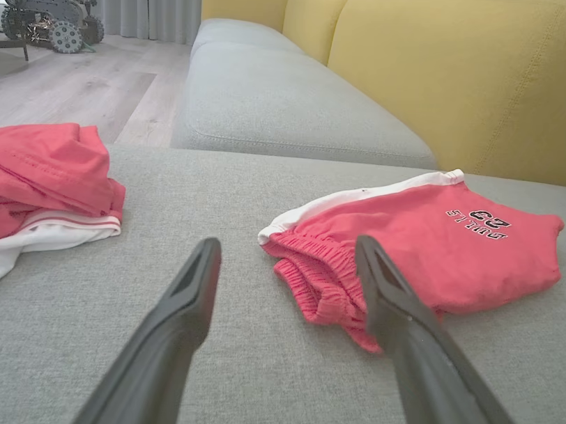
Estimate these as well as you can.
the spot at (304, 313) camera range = 22.4 centimeters
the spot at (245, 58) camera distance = 114.4 centimeters
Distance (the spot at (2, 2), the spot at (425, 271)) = 331.7 centimeters
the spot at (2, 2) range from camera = 233.0 centimeters
